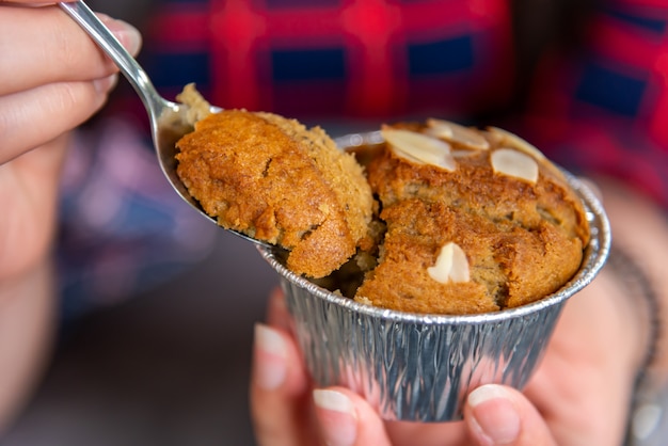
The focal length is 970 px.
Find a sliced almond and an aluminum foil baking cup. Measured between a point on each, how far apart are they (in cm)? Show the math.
Sliced almond: pixel (419, 147), depth ≈ 21.5 cm
Aluminum foil baking cup: pixel (428, 344), depth ≈ 20.1 cm
Gap across the image ≈ 4.2 cm
Depth gap = 21.5 − 20.1 = 1.4 cm
Straight-line distance = √(gap across the image² + depth gap²) = √(4.2² + 1.4²) = 4.4 cm
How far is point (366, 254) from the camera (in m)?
0.207
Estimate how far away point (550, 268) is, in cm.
20.1
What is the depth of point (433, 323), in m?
0.193
